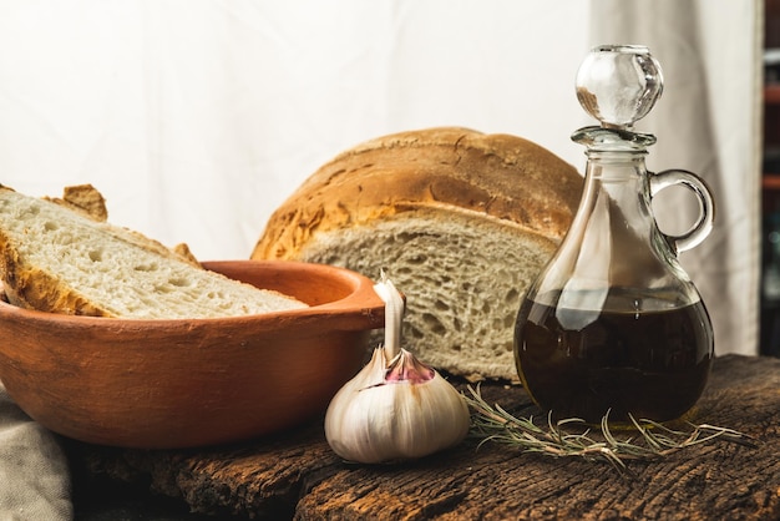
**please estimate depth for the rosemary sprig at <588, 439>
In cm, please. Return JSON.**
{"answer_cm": 59.5}

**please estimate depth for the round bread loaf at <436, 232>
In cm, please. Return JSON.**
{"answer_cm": 72.9}

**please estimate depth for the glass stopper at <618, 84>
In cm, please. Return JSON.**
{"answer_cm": 60.4}

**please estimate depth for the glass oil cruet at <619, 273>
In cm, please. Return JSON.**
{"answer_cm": 61.7}

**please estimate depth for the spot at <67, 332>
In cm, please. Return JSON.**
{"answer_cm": 59.6}

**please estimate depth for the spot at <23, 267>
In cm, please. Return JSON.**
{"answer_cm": 62.3}

